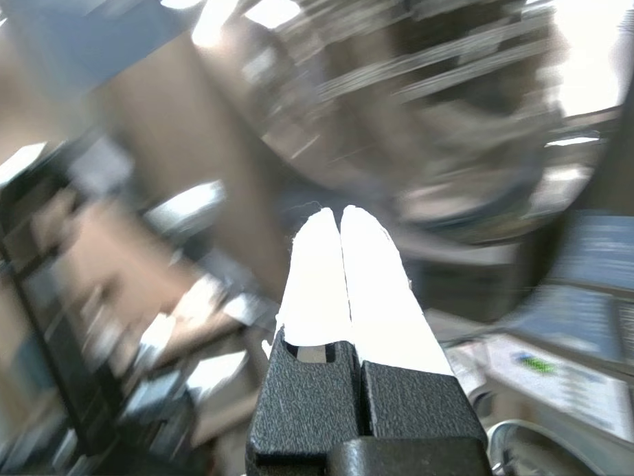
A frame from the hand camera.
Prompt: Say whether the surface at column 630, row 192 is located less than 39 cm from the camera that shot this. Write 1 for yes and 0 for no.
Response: 0

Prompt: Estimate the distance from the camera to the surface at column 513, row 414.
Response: 87.4 cm.

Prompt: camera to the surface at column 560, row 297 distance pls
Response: 63.9 cm.

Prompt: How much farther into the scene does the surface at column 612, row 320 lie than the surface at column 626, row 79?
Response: 13.2 cm.

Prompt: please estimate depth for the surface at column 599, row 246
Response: 55.4 cm.

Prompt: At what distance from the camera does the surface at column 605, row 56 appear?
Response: 45.8 cm.

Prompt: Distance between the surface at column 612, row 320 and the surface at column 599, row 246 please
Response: 10.7 cm.

